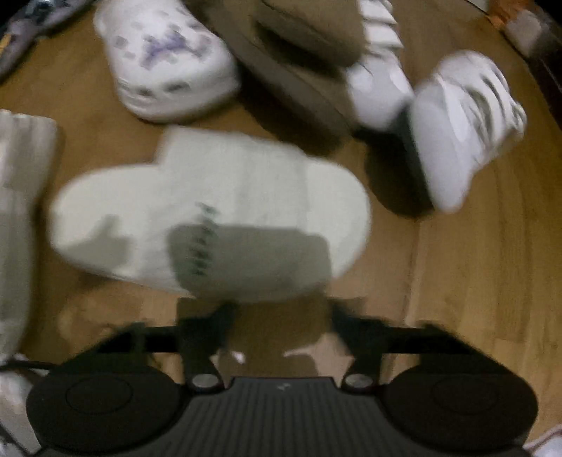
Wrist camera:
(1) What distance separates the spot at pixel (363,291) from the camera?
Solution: 19.8 centimetres or so.
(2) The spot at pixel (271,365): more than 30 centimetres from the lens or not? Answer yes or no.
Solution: no
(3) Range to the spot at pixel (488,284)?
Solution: Close to 21.2 centimetres.
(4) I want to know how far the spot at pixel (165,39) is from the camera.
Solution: 15.7 centimetres, roughly.
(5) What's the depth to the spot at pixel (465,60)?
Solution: Maybe 15.2 centimetres.
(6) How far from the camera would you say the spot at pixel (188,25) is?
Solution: Somewhere near 16.4 centimetres.
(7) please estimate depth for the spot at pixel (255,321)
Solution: That's 18.4 centimetres.
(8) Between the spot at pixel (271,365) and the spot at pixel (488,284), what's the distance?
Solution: 23.2 centimetres
